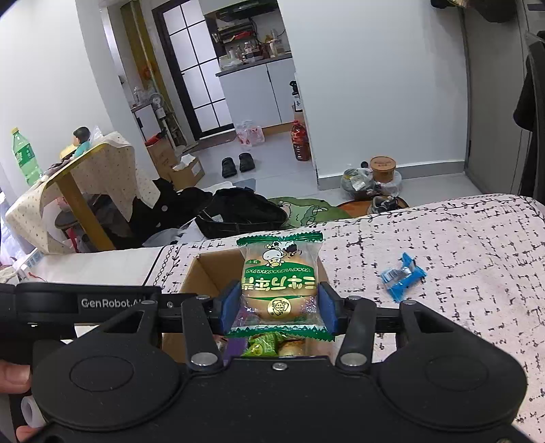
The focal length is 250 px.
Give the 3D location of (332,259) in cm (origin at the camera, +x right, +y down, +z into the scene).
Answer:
(8.0, 5.5, 38.2)

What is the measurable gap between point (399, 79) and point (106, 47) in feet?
6.001

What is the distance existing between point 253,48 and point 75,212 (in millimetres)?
2204

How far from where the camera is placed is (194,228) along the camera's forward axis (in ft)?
3.700

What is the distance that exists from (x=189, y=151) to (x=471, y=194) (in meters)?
2.825

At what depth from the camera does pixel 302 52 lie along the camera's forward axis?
3.334ft

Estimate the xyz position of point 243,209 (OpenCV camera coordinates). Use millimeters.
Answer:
(-165, -68, 1126)

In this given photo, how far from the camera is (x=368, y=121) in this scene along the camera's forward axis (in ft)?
3.902

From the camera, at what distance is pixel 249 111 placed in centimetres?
233.8

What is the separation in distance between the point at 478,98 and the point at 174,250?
57.85 inches

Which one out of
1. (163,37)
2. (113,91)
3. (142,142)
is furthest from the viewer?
(163,37)

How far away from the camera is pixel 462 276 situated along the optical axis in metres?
0.275

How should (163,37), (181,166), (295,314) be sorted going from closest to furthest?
(295,314), (181,166), (163,37)

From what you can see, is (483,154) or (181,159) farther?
(181,159)

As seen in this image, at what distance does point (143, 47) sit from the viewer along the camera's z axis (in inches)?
85.08

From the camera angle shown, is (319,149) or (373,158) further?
(319,149)

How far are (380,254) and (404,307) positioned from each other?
0.290m

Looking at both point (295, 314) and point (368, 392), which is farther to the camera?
point (295, 314)

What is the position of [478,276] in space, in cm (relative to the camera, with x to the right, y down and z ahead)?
(26.7, 7.1, 26.1)

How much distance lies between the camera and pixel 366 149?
1.287 meters

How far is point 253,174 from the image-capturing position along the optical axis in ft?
5.921

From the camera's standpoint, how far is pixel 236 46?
219.3 cm

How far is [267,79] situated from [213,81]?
0.879 metres
